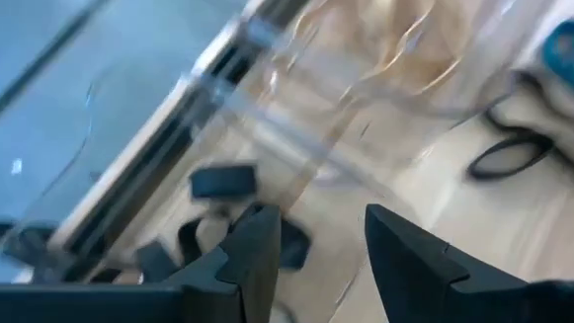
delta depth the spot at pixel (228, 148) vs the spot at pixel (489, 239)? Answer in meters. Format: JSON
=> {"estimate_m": 0.042}
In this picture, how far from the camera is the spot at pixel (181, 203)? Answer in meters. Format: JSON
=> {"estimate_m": 0.237}
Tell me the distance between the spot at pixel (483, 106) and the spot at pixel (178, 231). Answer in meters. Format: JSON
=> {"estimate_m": 0.237}
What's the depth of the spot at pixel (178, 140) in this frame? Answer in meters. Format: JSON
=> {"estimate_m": 0.247}
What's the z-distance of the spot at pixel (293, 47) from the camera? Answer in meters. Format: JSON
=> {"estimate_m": 0.263}
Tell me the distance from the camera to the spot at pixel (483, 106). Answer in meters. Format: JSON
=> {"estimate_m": 0.229}
